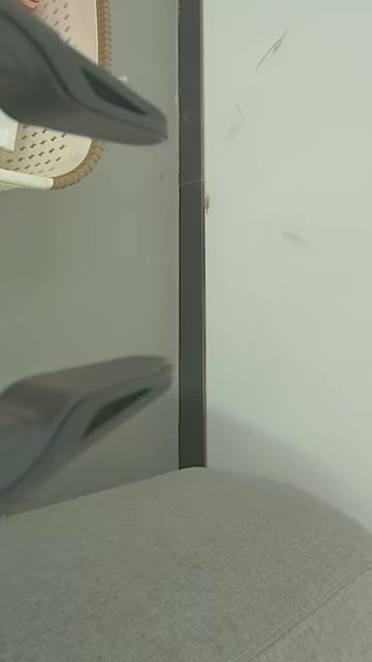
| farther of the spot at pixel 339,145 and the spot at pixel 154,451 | The spot at pixel 154,451. |
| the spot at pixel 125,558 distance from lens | 368mm. |
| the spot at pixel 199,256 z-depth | 721mm. |
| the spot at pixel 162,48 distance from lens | 721mm. |
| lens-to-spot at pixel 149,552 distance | 378mm. |
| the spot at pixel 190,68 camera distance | 730mm. |
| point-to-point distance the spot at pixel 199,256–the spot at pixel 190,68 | 282mm. |
